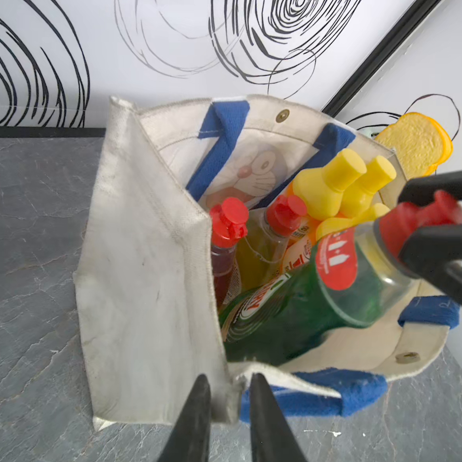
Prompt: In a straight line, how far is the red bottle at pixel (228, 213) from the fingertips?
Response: ~10.7 cm

